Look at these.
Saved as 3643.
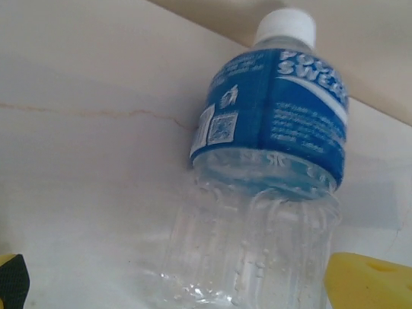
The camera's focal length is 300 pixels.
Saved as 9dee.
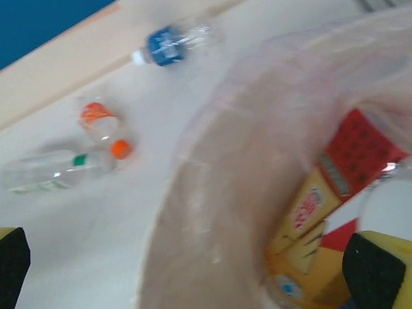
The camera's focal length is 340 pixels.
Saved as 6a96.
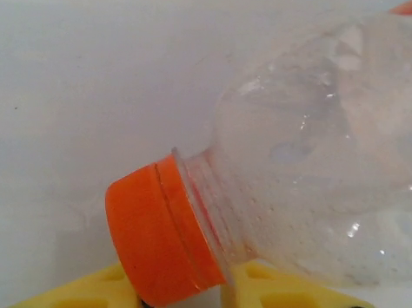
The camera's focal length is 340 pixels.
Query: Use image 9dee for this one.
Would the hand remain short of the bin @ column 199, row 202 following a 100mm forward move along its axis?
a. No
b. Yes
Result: a
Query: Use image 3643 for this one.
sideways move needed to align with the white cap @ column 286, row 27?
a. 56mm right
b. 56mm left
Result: a
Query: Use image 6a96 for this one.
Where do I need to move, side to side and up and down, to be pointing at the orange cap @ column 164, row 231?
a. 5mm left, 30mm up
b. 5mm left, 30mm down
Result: a
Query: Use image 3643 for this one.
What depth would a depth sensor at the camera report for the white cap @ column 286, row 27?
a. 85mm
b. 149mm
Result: b
